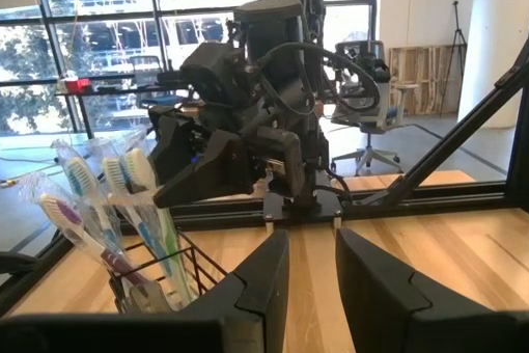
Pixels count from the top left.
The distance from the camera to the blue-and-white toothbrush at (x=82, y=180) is 26.3 cm.
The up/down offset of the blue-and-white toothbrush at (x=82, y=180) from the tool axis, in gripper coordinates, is 3.5 cm down.
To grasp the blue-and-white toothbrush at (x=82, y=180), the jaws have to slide left.
